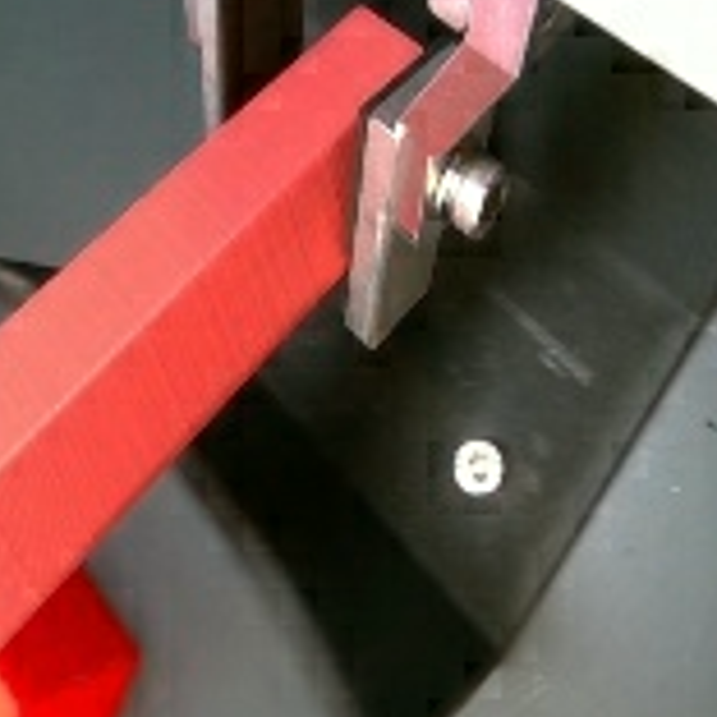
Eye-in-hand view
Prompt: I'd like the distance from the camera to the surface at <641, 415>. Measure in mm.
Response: 161 millimetres

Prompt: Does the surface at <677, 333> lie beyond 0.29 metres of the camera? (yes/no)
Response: no

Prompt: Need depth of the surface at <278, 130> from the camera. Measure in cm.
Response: 13.3 centimetres

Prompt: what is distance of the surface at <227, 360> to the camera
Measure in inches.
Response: 5.0 inches

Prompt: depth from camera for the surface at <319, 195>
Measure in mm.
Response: 133 millimetres

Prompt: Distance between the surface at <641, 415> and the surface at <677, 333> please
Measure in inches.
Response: 0.6 inches

